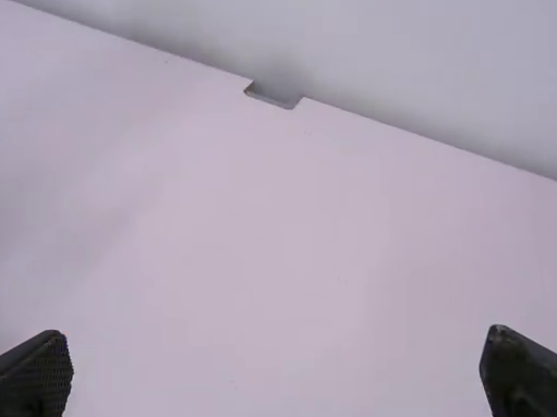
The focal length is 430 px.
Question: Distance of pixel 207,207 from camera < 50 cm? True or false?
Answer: true

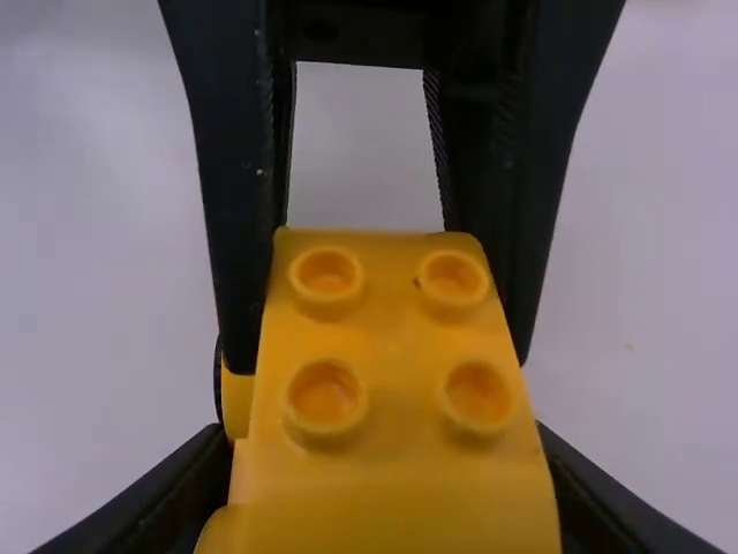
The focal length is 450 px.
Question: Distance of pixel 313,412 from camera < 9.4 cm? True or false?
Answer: true

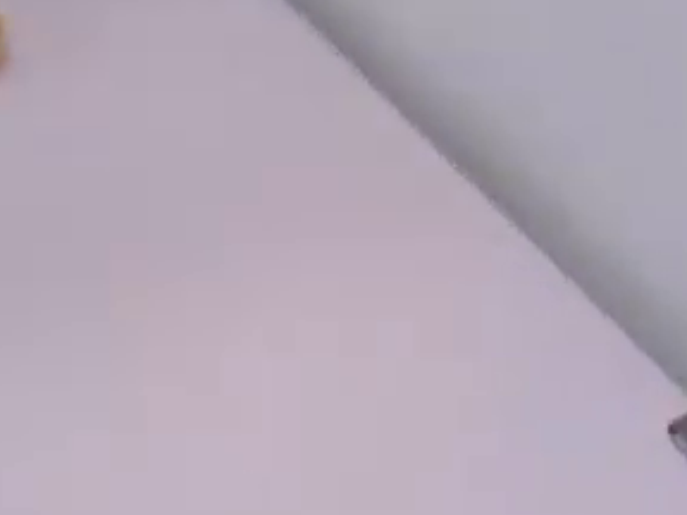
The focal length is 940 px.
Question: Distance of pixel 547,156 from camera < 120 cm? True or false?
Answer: true

